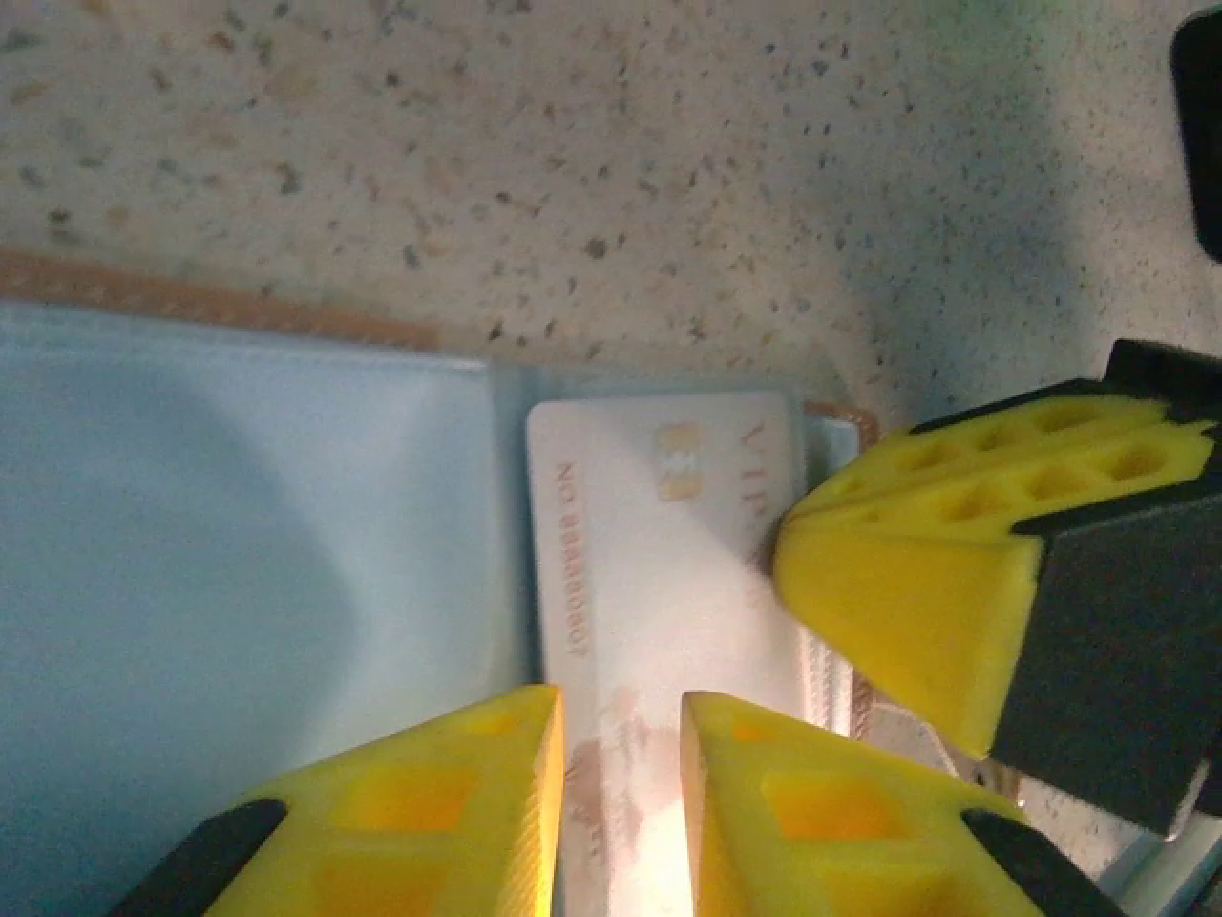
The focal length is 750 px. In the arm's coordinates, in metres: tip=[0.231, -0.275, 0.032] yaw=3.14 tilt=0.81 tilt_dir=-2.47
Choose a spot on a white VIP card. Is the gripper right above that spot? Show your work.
White VIP card: pixel (650, 554)
Going straight down, the gripper lands at: (564, 704)
Offset right in the image ≈ 0.015 m
Offset up in the image ≈ 0.020 m
Image right, in the arm's axes = (cos(yaw), sin(yaw)) = (cos(3.14), sin(3.14)) = (-1.000, 0.002)
Image up, in the arm's axes = (-sin(yaw), cos(yaw)) = (-0.002, -1.000)
Move = offset right × image right + offset up × image up = 0.015 × (-1.000, 0.002) + 0.020 × (-0.002, -1.000) = (-0.015, -0.020) m
Goal = tip + move = (0.231, -0.275) + (-0.015, -0.020) = (0.216, -0.295) m
Distance to move = √((-0.015)² + (-0.020)²) = 0.025 m
Lined up (within 0.02 m)? 0.025 ≥ 0.02, so no
